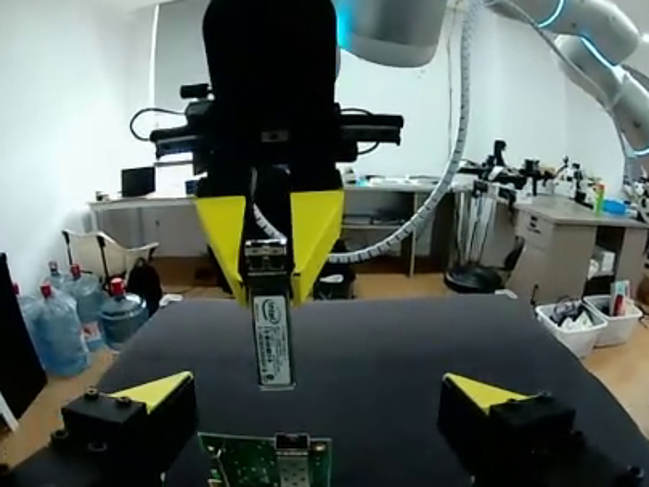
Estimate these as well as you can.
Checking the surface at <389, 347> against the network card at <267, 481>, the one with less depth is the network card at <267, 481>.
When the surface at <412, 142> and the surface at <227, 198> are compared by camera distance, the farther is the surface at <412, 142>.
The surface at <577, 274> lies at roughly 1.61 meters from the camera.
From the camera's viewpoint, the farther of the surface at <600, 285> and the surface at <138, 203> is the surface at <138, 203>.
The camera is separated from the surface at <575, 97> by 2.46 meters.
The vector from the network card at <267, 481> to the surface at <412, 142> has a length of 2.96 meters.
Measured in 3D, the distance from the surface at <600, 285> to the surface at <138, 203> is 3.32 meters.
Between the surface at <389, 347> and the surface at <575, 97>, the distance is 3.55 meters.
